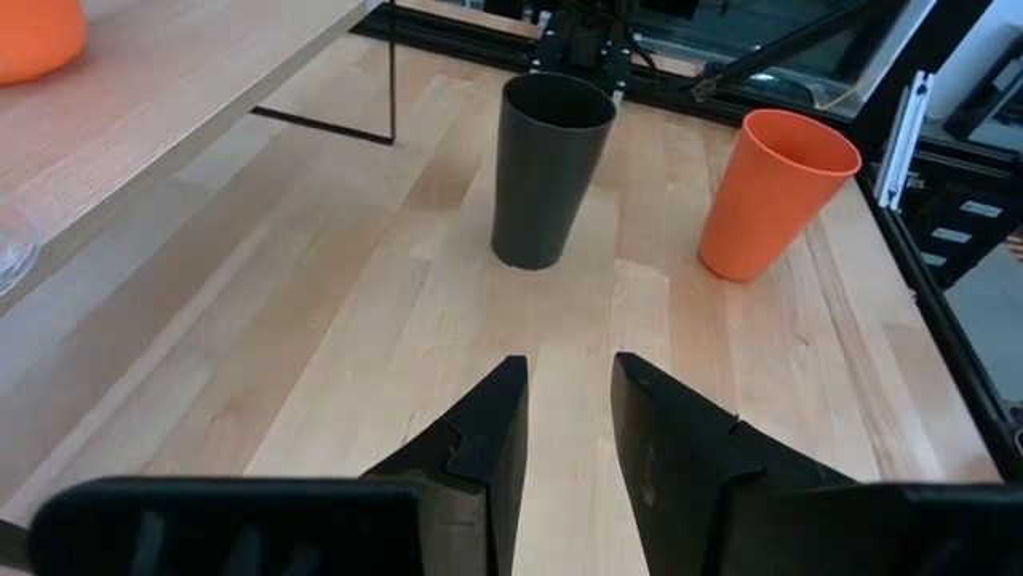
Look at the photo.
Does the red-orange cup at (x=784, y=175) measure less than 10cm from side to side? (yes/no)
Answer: Yes
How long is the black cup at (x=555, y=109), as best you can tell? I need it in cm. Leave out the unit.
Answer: 14.3
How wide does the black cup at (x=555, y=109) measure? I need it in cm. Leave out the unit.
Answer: 6.7
